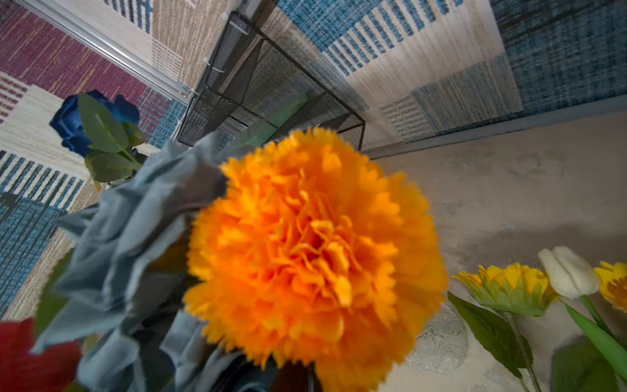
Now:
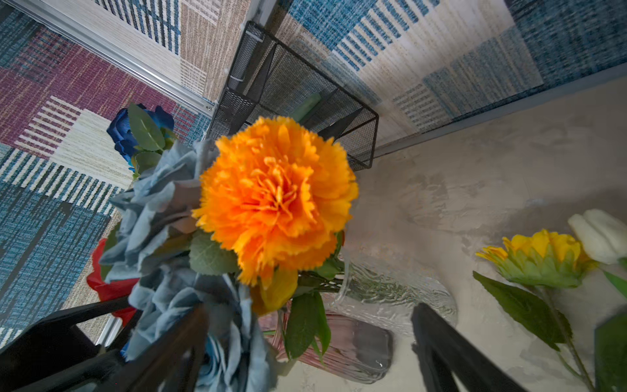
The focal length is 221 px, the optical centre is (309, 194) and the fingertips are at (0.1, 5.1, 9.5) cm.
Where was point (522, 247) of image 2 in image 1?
[496, 277]
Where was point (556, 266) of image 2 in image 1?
[525, 298]
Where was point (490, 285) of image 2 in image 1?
[463, 308]
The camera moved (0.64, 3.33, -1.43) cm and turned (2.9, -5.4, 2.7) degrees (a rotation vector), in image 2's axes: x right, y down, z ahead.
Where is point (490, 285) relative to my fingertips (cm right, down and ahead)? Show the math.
Match in image 1: (463, 308)
Lens distortion: small
Corrected for the turn = (463, 308) rotated by (-2.9, 5.4, -2.7) degrees = (508, 323)
Parallax in y = 323 - 285 = 38 px
Pixels from centre = 323 - 194 = 129 px
Depth = (focal length * move down - pixels from centre * move ahead) / parallax = (221 * 3.33 - 129 * (-1.43)) / 38 = (735.93 - (-184.47)) / 38 = 920.4 / 38 = 24.2 cm
Right of the camera ≈ 19.9 cm
Down from the camera ≈ 9.4 cm
From the fingertips = (right, down, depth) - fingertips = (19.9, 9.4, 24.2) - (0.1, 5.1, 9.5) = (19.8, 4.3, 14.7) cm
If I closed now, would that point be between the fingertips? no
